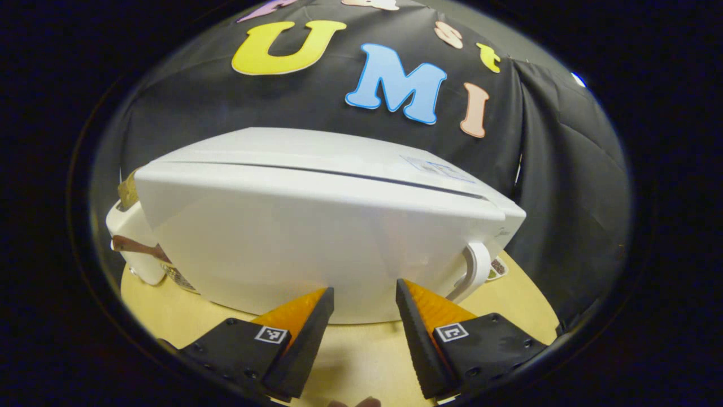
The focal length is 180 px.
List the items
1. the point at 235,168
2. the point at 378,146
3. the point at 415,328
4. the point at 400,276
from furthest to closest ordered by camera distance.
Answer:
the point at 378,146 → the point at 400,276 → the point at 235,168 → the point at 415,328

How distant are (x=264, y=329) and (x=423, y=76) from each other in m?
0.80

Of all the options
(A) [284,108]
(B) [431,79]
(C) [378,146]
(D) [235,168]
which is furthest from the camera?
(B) [431,79]

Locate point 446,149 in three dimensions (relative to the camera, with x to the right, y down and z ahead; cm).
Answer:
(35.5, -27.5, 66.0)

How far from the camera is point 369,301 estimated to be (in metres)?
0.17

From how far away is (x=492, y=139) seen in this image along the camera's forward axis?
67.6cm

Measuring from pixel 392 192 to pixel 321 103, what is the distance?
0.50 meters

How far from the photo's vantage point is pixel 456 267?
0.16 m

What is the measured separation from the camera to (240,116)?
0.37 m

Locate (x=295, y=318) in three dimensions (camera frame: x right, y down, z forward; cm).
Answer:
(-4.0, 7.7, 8.5)

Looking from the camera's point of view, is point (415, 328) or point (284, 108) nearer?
point (415, 328)

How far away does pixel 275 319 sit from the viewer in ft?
0.26

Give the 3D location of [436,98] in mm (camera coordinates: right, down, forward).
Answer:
(289, -480, 533)

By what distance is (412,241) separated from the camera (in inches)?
4.96

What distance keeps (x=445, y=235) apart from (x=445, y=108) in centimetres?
70.4

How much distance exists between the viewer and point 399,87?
480mm

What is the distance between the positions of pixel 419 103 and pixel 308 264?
675 mm

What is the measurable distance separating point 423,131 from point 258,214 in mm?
671

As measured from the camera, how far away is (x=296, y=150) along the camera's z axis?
151 mm

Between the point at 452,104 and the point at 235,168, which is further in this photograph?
the point at 452,104

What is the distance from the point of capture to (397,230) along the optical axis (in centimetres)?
11.8

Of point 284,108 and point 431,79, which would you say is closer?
point 284,108

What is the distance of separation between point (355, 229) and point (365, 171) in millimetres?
53
